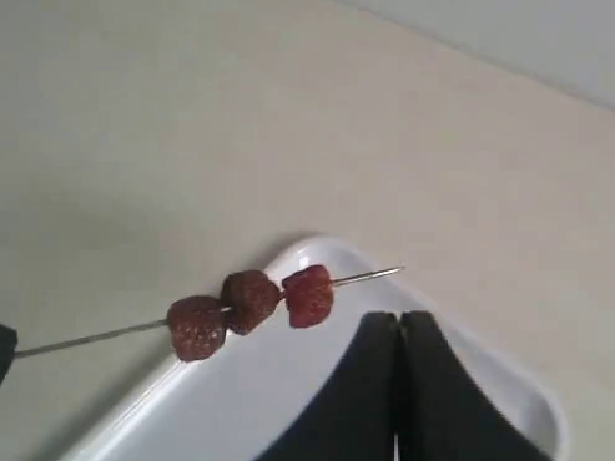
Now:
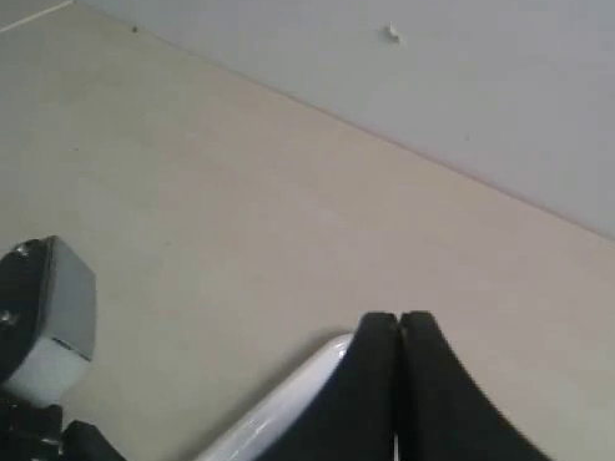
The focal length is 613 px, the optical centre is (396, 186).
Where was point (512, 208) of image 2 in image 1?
[503, 92]
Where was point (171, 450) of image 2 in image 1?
[109, 384]
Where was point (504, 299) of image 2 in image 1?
[497, 195]
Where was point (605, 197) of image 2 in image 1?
[614, 71]
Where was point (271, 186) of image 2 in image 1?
[220, 76]
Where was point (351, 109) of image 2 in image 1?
out of view
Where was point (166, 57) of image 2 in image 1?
out of view
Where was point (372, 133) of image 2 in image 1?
[338, 12]
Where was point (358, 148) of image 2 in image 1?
[322, 30]
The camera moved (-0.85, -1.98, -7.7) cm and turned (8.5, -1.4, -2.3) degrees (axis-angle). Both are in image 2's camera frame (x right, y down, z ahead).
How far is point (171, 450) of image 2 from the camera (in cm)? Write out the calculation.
Match in image 1: (109, 384)
Lens distortion: small
Without the rotation = (109, 384) rotated by (-8.5, 1.4, 2.3) degrees = (101, 475)
Parallax in x = 101 - 171 = -70 px
Pixels from centre = 101 - 396 = -295 px
Depth = (focal length * move right - pixels from centre * move ahead) / parallax = (613 * (-0.85) - (-295) * (-7.7)) / (-70) = (-521.05 - 2271.5) / (-70) = -2792.55 / (-70) = 39.9 cm
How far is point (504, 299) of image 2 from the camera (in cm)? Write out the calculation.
Match in image 1: (497, 195)
Lens distortion: small
Without the rotation = (497, 195) rotated by (-8.5, 1.4, 2.3) degrees = (512, 292)
Parallax in x = 512 - 504 = 8 px, too small to triangulate
Estimated depth ~ 49.8 cm
